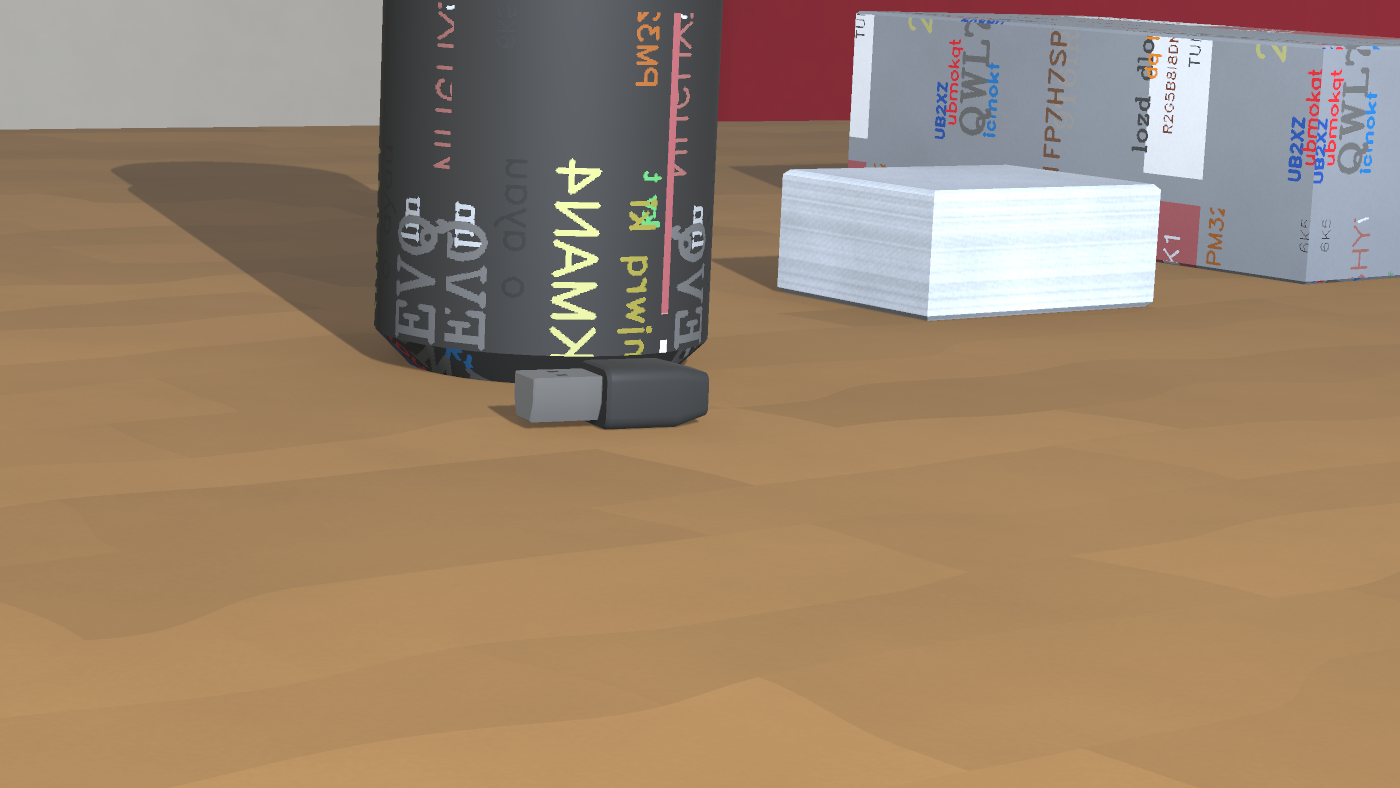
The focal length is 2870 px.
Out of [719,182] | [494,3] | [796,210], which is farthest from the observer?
[719,182]

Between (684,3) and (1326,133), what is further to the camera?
(1326,133)

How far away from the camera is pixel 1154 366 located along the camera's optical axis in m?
0.557

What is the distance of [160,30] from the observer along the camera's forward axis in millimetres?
3686

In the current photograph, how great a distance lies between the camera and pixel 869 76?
32.10 inches

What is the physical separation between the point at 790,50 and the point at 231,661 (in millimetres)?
3956

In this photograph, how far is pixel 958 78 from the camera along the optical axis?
0.789 meters

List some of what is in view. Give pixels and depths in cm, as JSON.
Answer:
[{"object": "block", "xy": [967, 240], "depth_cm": 61.0}]

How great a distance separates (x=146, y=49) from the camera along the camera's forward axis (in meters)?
3.676

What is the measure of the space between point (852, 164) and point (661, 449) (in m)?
0.389

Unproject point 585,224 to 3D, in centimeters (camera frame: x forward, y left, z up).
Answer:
(49.2, 2.0, 2.9)

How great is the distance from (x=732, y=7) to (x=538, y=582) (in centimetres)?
400.3

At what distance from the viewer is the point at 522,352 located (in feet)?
1.623

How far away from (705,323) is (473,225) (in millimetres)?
50

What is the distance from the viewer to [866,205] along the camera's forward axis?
2.029 ft

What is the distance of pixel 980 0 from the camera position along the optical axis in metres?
3.943

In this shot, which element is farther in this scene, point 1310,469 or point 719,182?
point 719,182

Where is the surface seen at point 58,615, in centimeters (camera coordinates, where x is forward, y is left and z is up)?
(32.5, 7.3, -2.5)
